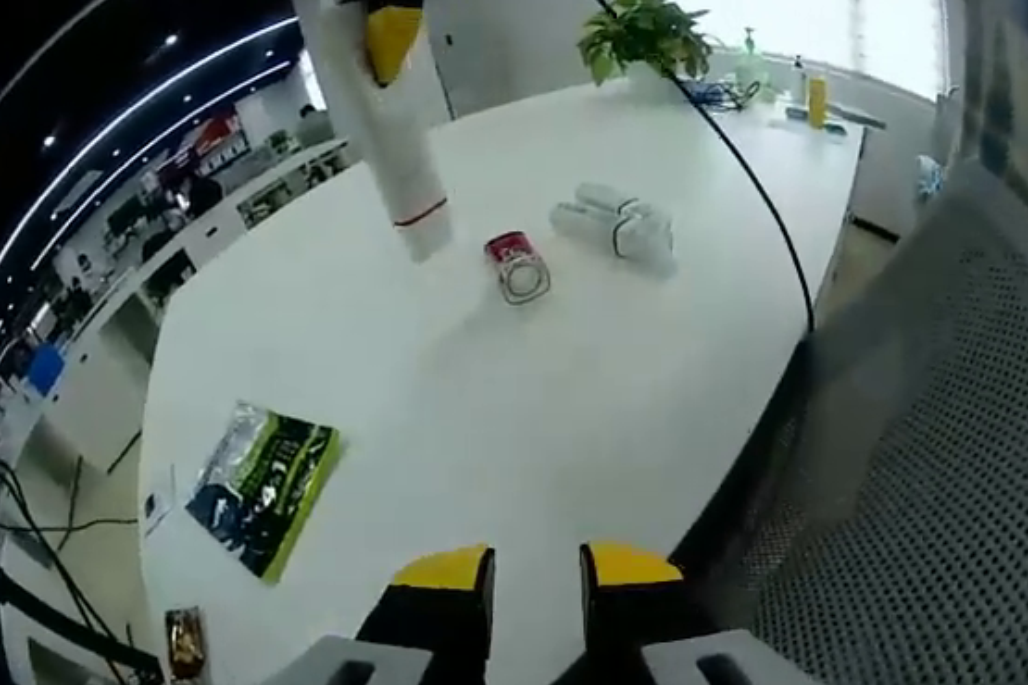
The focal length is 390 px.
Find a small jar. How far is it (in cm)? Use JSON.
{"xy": [515, 265], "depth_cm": 28.6}
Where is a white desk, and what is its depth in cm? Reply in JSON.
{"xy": [532, 382], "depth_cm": 24.3}
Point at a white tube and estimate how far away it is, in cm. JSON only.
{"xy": [380, 104], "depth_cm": 17.2}
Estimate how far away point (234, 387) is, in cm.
31.2
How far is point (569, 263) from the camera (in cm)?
32.6
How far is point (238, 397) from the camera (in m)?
0.302
